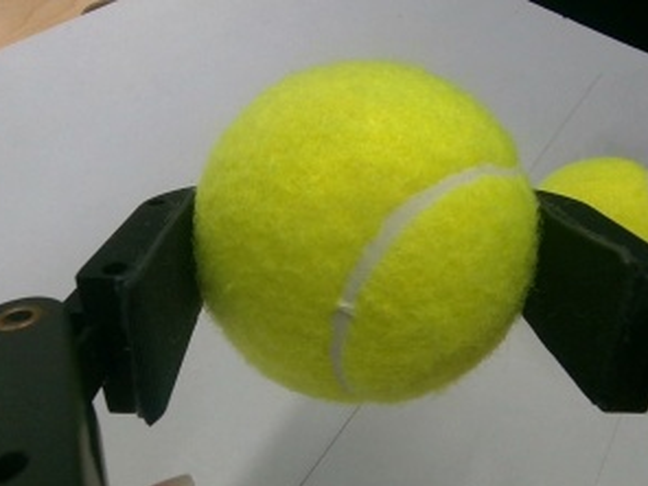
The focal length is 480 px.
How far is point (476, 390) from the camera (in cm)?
20.3
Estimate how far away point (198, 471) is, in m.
0.171
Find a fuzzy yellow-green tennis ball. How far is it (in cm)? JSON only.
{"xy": [368, 211], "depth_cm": 7.7}
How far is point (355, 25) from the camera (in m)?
0.357
